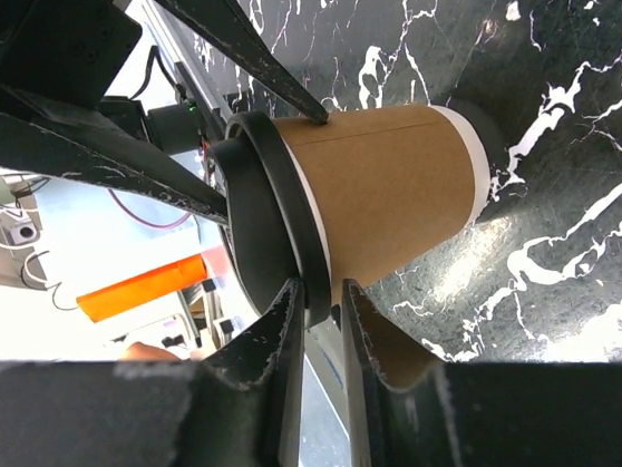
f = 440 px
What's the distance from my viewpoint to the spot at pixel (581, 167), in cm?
14.8 cm.
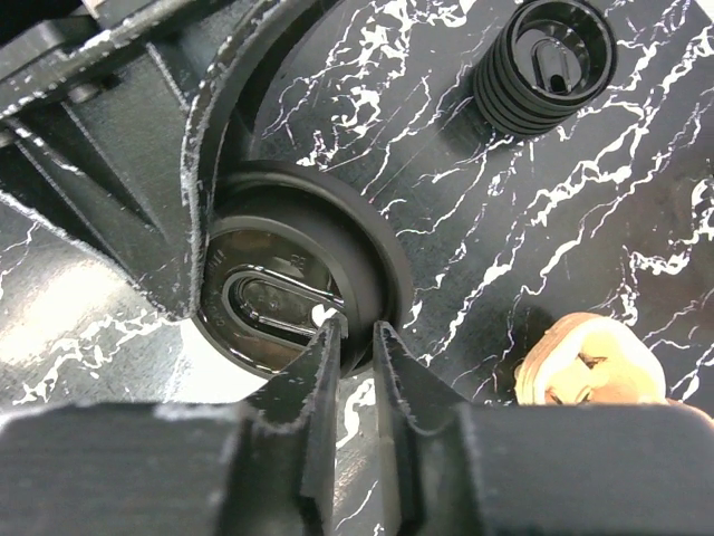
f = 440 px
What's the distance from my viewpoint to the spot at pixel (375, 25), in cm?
38.0 cm.
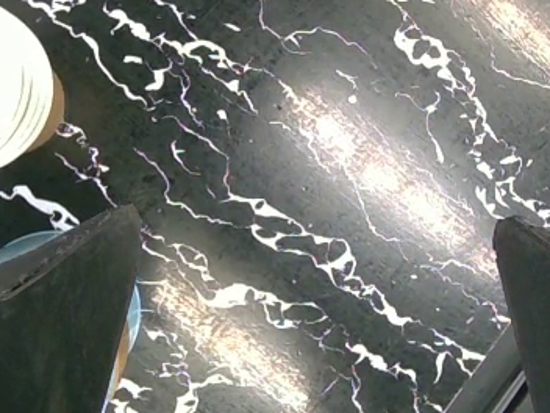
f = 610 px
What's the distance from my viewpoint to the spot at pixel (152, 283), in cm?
41.7 cm.
